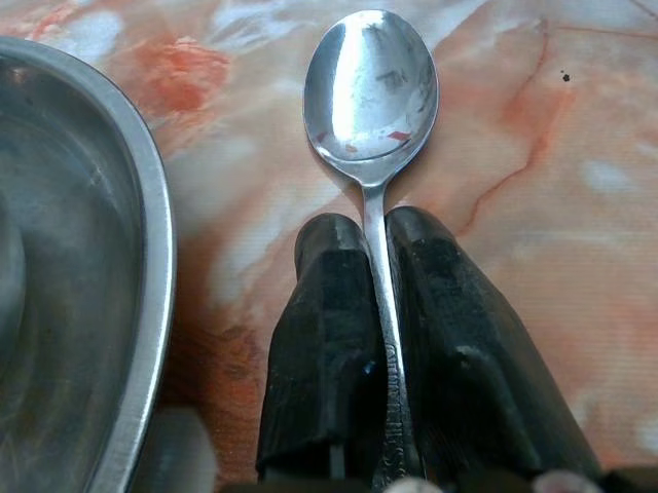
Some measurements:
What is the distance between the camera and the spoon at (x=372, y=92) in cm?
12.0 centimeters
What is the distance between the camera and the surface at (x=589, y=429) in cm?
7.9 centimeters
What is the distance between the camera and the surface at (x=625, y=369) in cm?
8.4 centimeters
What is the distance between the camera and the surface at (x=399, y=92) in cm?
11.9 centimeters
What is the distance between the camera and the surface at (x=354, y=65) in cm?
12.2 centimeters
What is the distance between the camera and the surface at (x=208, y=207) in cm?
11.6 centimeters
